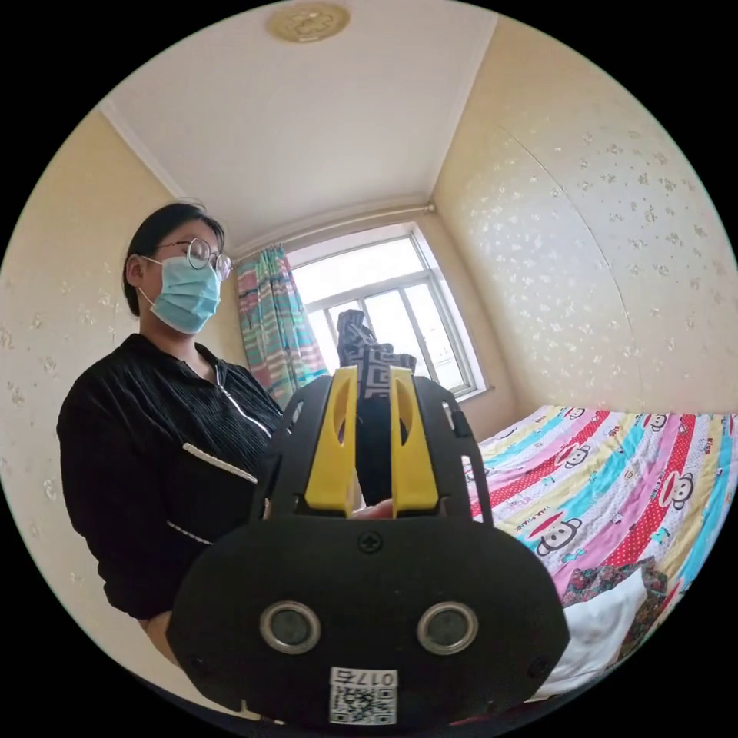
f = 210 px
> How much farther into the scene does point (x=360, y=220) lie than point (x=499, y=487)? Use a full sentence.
Point (x=360, y=220) is farther from the camera than point (x=499, y=487) by 1.38 metres.
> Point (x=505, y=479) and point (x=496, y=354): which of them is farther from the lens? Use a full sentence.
Of point (x=505, y=479) and point (x=496, y=354), the camera is farther from point (x=496, y=354).
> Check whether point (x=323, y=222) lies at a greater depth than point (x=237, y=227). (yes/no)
yes
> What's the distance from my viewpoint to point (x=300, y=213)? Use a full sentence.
Seen from the camera, point (x=300, y=213) lies at a depth of 2.31 metres.
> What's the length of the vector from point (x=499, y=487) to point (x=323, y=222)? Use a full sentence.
Taking depth into account, point (x=499, y=487) and point (x=323, y=222) are 3.47 metres apart.
